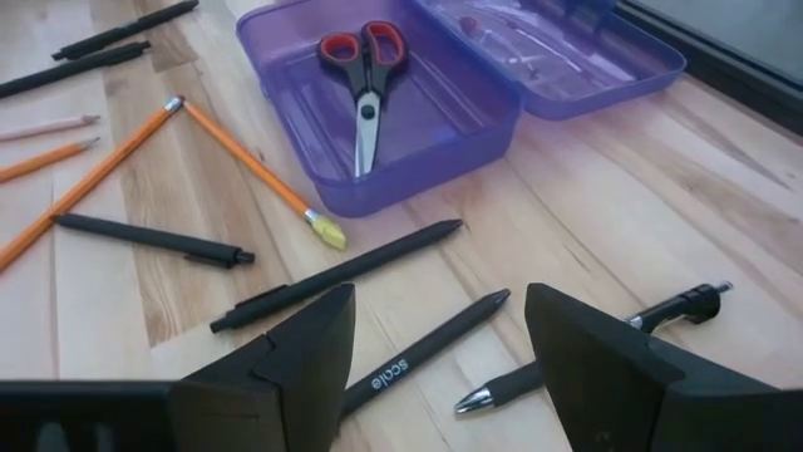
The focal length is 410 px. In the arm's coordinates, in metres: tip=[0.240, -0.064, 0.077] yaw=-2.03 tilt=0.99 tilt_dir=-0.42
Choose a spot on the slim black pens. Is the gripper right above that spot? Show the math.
Slim black pens: pixel (420, 345)
Where the gripper would land: (440, 392)
Error right in the image ≈ -0.009 m
Error up in the image ≈ 0.020 m
Image right, in the arm's axes = (cos(yaw), sin(yaw)) = (cos(-2.03), sin(-2.03)) = (-0.443, -0.896)
Image up, in the arm's axes = (-sin(yaw), cos(yaw)) = (0.896, -0.443)
Move = error right × image right + error up × image up = -0.009 × (-0.443, -0.896) + 0.020 × (0.896, -0.443) = (0.022, -0.001) m
Target = tip + move = (0.240, -0.064) + (0.022, -0.001) = (0.262, -0.065) m
Length of the move = √(0.022² + (-0.001)²) = 0.022 m
Lined up (within 0.02 m)? 0.022 ≥ 0.02, so no
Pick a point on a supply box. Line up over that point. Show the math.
Supply box: pixel (414, 131)
Where the gripper would land: (440, 392)
Error right in the image ≈ -0.011 m
Error up in the image ≈ 0.175 m
Image right, in the arm's axes = (cos(yaw), sin(yaw)) = (cos(-2.03), sin(-2.03)) = (-0.443, -0.896)
Image up, in the arm's axes = (-sin(yaw), cos(yaw)) = (0.896, -0.443)
Move = error right × image right + error up × image up = -0.011 × (-0.443, -0.896) + 0.175 × (0.896, -0.443) = (0.162, -0.068) m
Target = tip + move = (0.240, -0.064) + (0.162, -0.068) = (0.402, -0.132) m
Length of the move = √(0.162² + (-0.068)²) = 0.176 m
Lined up already (within 0.02 m)? 0.176 ≥ 0.02, so no
